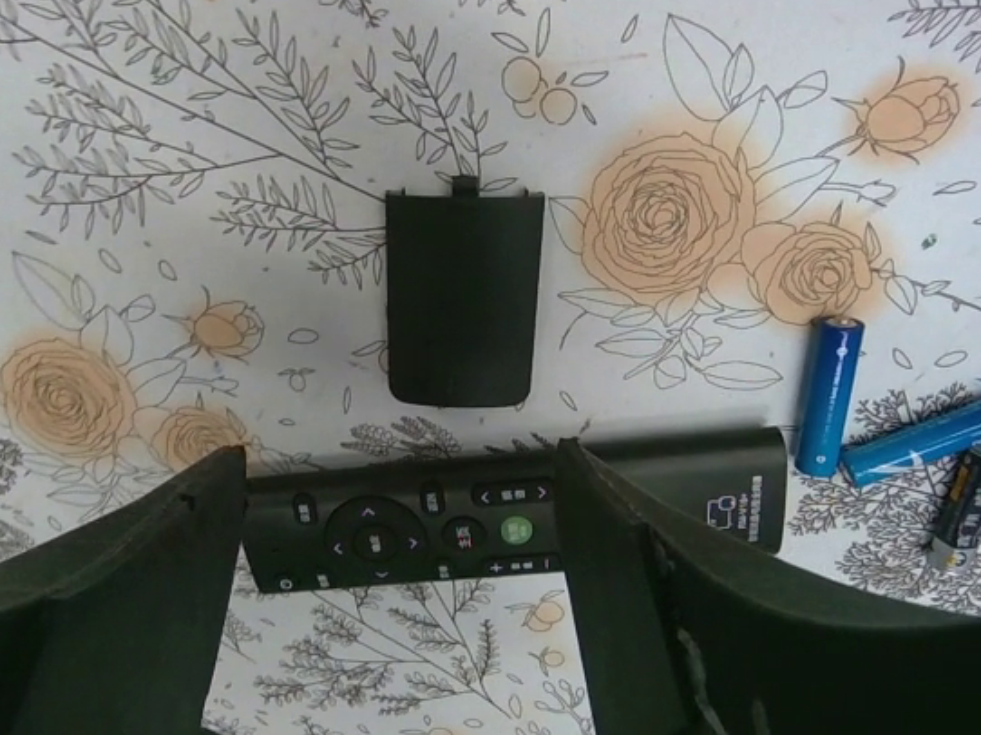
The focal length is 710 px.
[INFO] the purple-blue battery at column 837, row 337 forward distance from tips along the gripper's axis: 4cm
[INFO] L/R offset from the gripper to the black remote control: Right 2cm
[INFO] the purple-blue battery at column 837, row 337 lateral offset from jaws: Right 11cm
